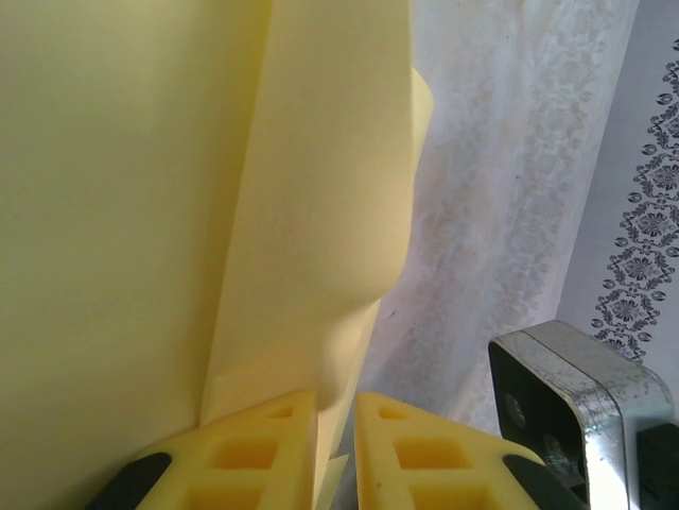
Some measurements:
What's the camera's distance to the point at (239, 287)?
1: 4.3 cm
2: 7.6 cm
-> 2: 7.6 cm
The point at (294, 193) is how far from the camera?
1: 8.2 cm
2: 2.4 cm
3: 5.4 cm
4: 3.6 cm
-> 1: 8.2 cm
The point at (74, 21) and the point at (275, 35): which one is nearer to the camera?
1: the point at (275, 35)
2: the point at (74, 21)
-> 2: the point at (74, 21)
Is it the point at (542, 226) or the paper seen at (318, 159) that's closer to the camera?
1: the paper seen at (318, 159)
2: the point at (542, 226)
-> 1: the paper seen at (318, 159)
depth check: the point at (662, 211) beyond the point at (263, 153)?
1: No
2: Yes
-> 2: Yes
